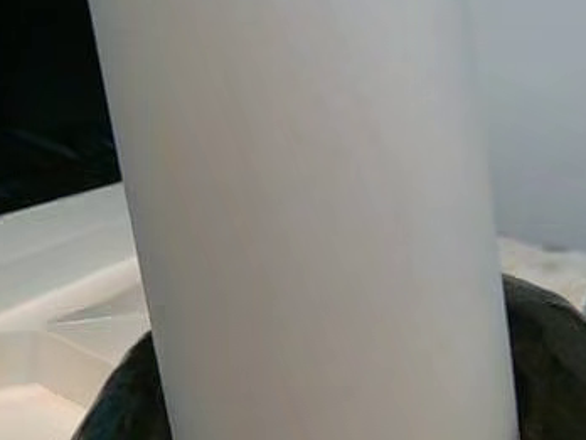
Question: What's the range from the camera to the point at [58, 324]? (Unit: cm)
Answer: 38.0 cm.

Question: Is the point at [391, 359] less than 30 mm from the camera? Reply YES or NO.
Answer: NO.

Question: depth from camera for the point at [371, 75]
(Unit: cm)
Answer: 5.8 cm.

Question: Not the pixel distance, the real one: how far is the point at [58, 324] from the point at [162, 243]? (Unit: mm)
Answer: 344 mm.

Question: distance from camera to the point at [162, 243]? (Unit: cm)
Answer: 6.2 cm.

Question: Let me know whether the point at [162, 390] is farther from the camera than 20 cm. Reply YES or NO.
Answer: NO.

